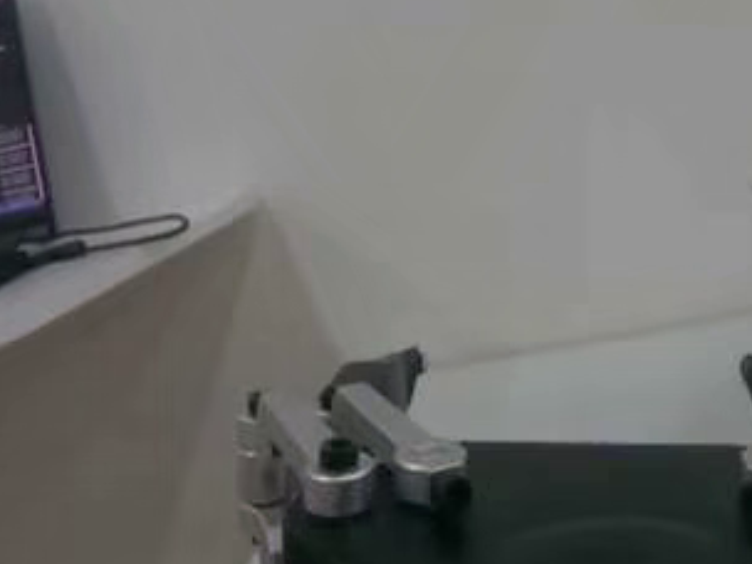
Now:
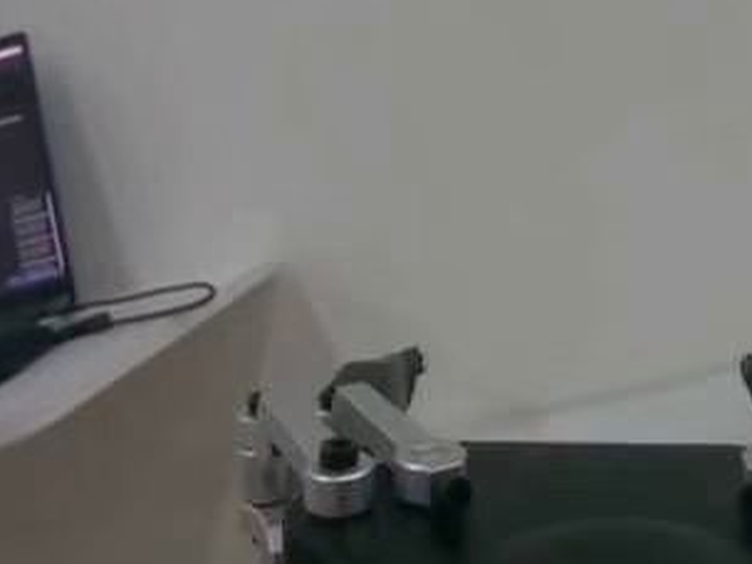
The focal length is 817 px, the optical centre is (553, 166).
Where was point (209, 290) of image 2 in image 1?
[182, 222]
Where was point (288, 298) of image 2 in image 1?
[265, 235]
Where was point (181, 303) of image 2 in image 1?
[154, 232]
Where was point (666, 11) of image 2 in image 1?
out of view
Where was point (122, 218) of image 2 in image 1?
[103, 152]
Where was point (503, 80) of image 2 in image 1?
[483, 27]
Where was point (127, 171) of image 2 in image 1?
[109, 106]
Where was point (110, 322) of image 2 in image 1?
[84, 249]
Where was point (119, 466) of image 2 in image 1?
[98, 394]
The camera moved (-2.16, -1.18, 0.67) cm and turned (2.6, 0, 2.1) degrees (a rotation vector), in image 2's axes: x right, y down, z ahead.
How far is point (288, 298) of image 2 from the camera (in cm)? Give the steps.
In image 1: (265, 235)
Lens distortion: small
With the camera's turn undone = (265, 235) rotated by (-2.6, 0, -2.1) degrees = (267, 283)
Shift in x = 267 - 288 = -21 px
Pixels from centre = 267 - 553 = -286 px
Depth = (focal length × move right - pixels from centre × move ahead) / shift = (817 × (-2.16) - (-286) × 0.67) / (-21) = (-1764.72 - (-191.62)) / (-21) = -1573.1 / (-21) = 74.9 cm
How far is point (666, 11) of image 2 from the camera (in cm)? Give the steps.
In image 1: out of view, so can't triangulate
Estimated depth ≈ 69.9 cm
